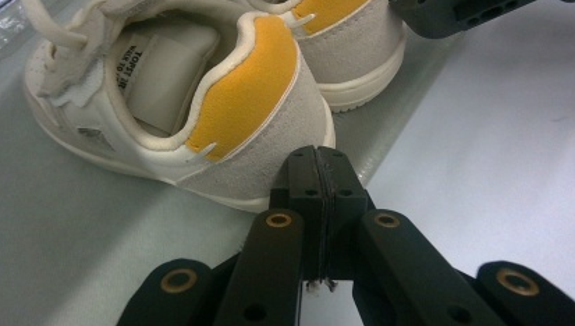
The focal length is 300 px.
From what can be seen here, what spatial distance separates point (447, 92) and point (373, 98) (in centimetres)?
3.6

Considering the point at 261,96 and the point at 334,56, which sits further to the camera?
the point at 334,56

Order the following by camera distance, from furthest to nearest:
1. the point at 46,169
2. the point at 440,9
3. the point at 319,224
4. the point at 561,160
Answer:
the point at 46,169 > the point at 561,160 > the point at 440,9 > the point at 319,224

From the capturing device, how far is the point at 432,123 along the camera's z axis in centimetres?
13.9

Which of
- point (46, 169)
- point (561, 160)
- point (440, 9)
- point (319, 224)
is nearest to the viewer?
point (319, 224)

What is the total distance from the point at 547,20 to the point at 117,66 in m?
0.200

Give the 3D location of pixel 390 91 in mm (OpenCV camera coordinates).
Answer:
(49, -34, 145)

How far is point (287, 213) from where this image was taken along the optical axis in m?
0.069

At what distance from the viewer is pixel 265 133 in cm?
8.7

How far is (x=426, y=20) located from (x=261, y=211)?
0.088m

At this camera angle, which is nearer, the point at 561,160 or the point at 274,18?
the point at 274,18

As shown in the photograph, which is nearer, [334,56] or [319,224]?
[319,224]

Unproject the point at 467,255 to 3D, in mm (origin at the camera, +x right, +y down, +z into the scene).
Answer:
(70, 36, 117)

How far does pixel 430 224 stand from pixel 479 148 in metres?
0.042

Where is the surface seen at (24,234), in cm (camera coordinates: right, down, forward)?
(-13.2, 3.6, 15.0)

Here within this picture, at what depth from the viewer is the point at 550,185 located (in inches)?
4.76

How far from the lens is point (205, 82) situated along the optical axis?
77 millimetres

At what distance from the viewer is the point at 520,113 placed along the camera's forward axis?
5.29 inches

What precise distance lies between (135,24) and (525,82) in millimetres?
171

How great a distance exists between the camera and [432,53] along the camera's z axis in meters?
0.149

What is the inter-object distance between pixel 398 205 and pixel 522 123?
0.067 meters

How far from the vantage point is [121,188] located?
151 mm

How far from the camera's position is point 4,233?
0.500 ft
